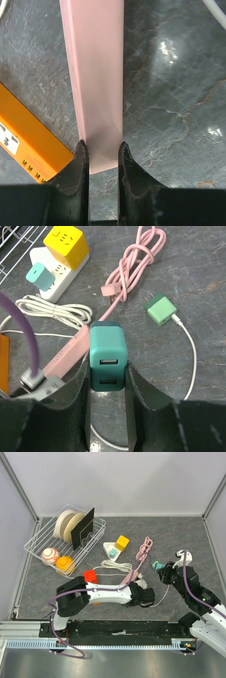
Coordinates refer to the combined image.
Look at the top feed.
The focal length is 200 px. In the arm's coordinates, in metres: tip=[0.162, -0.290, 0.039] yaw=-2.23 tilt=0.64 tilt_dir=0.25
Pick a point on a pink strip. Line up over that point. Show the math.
Pink strip: pixel (95, 77)
Where the gripper would land: (106, 148)
Error right in the image ≈ 0.000 m
Error up in the image ≈ 0.056 m
Image right, in the arm's axes = (cos(yaw), sin(yaw)) = (cos(-2.23), sin(-2.23)) = (-0.612, -0.790)
Image up, in the arm's axes = (-sin(yaw), cos(yaw)) = (0.790, -0.612)
Move = error right × image right + error up × image up = 0.000 × (-0.612, -0.790) + 0.056 × (0.790, -0.612) = (0.044, -0.034) m
Target = tip + move = (0.162, -0.290) + (0.044, -0.034) = (0.206, -0.324) m
Distance to move = √(0.044² + (-0.034)²) = 0.056 m
Lined up already (within 0.02 m)? 0.056 ≥ 0.02, so no
